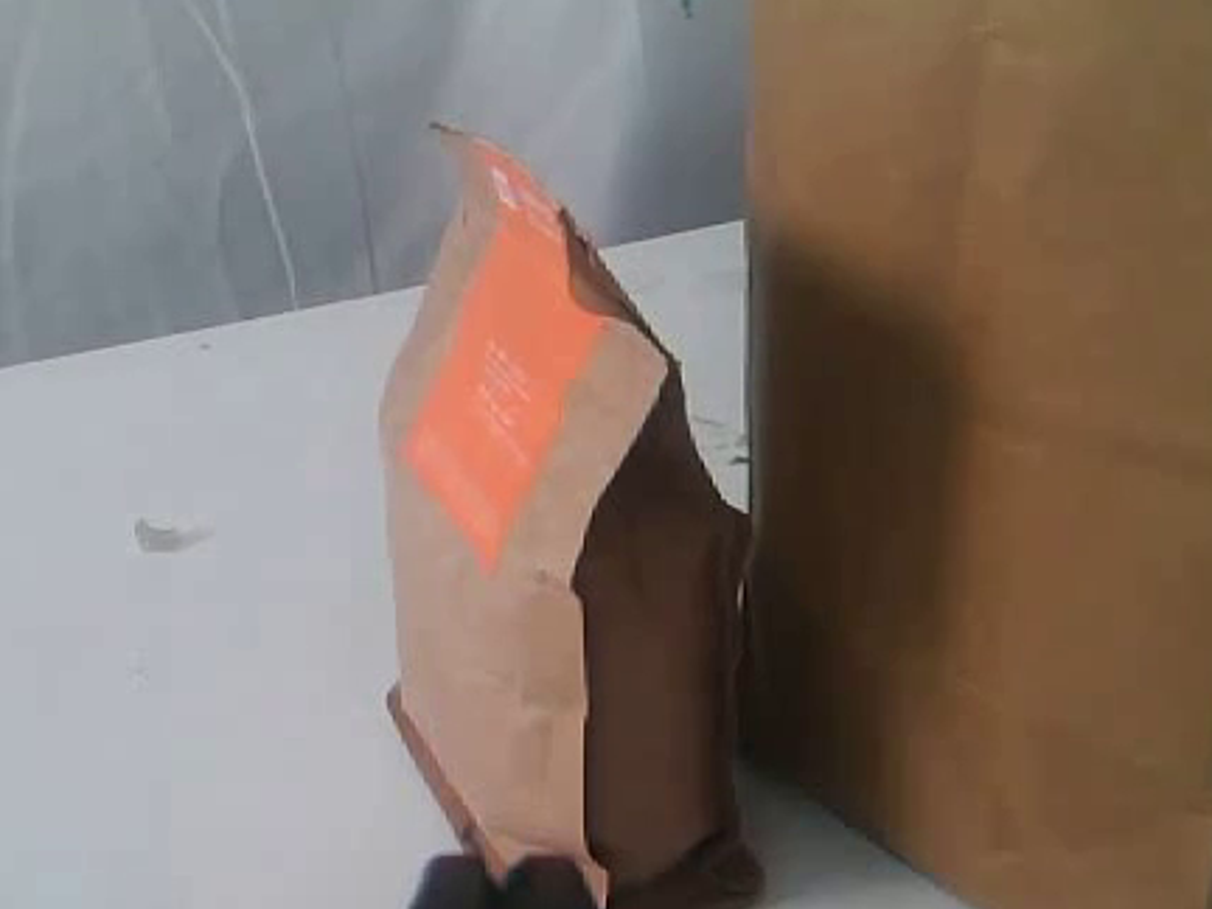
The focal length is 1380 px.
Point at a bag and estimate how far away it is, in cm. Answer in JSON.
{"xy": [570, 548], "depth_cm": 27.4}
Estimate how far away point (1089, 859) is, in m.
0.300
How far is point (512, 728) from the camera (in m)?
0.316
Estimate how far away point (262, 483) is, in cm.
57.7
